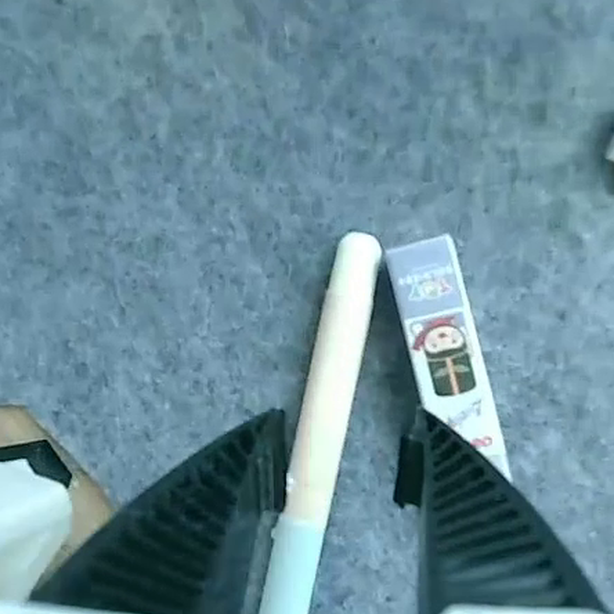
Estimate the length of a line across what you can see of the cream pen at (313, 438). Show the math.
Real span ~ 1.2 cm
Edges: (296, 435), (343, 445)
Apparent span = sqrt((343 - 296)**2 + (445 - 435)**2) = 48 px
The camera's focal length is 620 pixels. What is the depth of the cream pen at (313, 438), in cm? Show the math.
Distance = focal length * real span / apparent span = 620 * 1.2 / 48 = 15.5 cm
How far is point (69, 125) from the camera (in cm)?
18.2
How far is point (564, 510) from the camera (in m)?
0.153
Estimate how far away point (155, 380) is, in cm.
17.2
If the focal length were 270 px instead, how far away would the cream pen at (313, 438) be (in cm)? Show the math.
Distance = focal length * real span / apparent span = 270 * 1.2 / 48 = 6.8 cm
